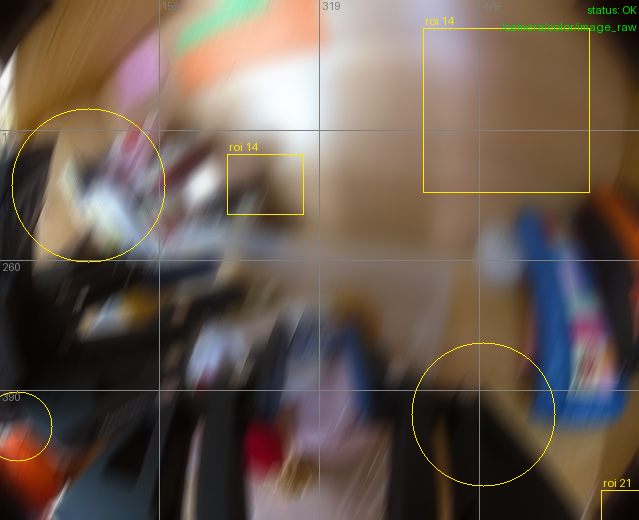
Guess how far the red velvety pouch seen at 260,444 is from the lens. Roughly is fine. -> 98mm
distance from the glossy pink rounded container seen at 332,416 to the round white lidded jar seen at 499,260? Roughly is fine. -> 203mm
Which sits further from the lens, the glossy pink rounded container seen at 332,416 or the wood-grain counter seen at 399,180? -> the wood-grain counter
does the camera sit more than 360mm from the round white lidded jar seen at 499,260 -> nope
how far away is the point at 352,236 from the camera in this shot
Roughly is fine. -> 291mm
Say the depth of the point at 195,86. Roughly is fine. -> 226mm
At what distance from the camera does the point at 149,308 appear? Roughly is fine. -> 151mm
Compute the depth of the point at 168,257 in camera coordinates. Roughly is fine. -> 228mm
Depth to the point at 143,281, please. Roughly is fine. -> 122mm
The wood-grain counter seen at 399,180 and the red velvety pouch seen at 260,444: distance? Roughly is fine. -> 251mm
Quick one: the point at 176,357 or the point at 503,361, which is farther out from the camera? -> the point at 503,361
